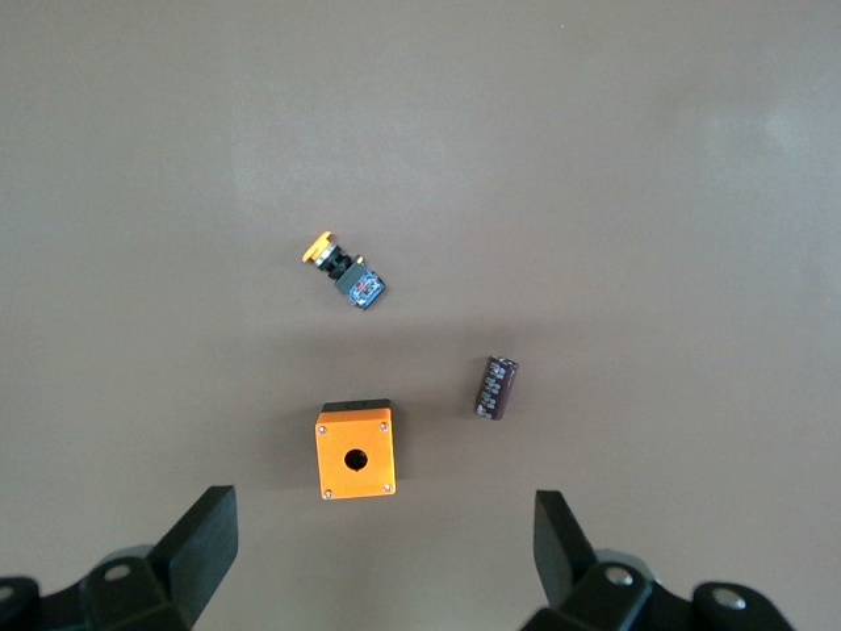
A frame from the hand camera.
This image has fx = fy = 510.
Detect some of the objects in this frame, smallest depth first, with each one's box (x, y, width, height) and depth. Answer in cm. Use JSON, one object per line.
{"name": "yellow push button switch", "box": [315, 400, 81, 100], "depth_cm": 48.3}
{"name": "black cylindrical capacitor", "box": [476, 356, 43, 65], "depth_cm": 52.2}

